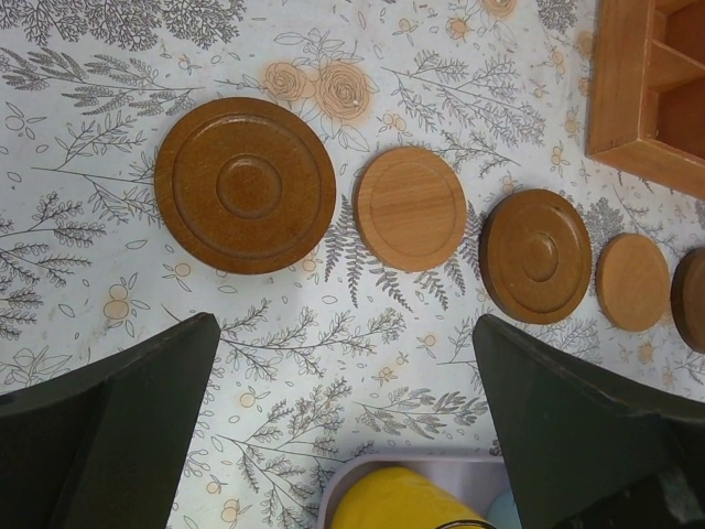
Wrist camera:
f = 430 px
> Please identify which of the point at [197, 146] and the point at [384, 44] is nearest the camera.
The point at [197, 146]
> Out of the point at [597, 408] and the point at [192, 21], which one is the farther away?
The point at [192, 21]
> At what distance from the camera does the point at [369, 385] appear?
29.6 cm
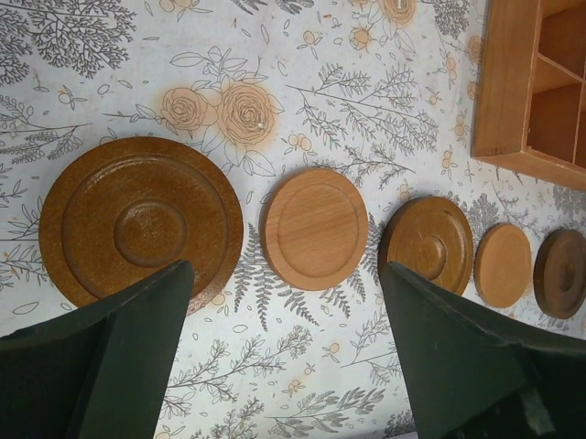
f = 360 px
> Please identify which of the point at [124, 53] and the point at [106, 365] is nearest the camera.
The point at [106, 365]
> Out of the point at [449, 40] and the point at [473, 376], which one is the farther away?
The point at [449, 40]
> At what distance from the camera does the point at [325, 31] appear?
26.2 cm
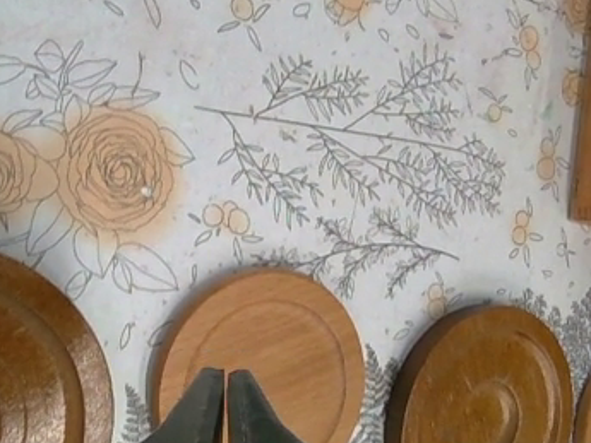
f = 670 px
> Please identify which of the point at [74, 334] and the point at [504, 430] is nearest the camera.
The point at [74, 334]
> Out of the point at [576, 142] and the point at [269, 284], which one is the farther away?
The point at [576, 142]
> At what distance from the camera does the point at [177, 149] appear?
23.4 cm
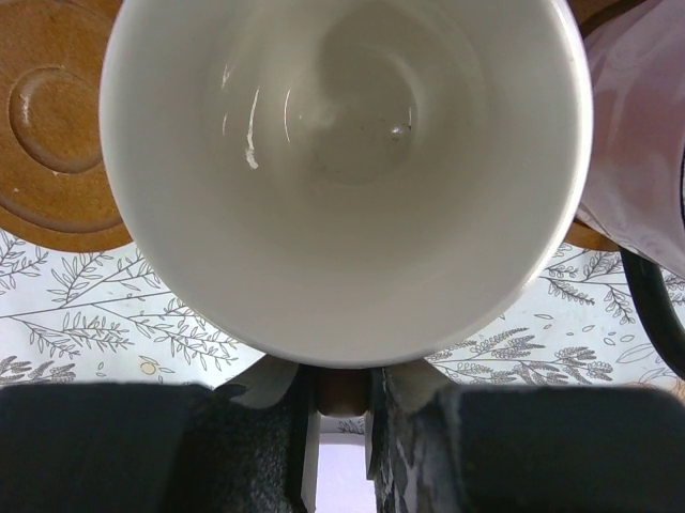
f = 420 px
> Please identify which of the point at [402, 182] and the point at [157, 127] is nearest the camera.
The point at [157, 127]
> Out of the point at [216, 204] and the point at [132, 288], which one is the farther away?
The point at [132, 288]
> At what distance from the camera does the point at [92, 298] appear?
20.1 cm
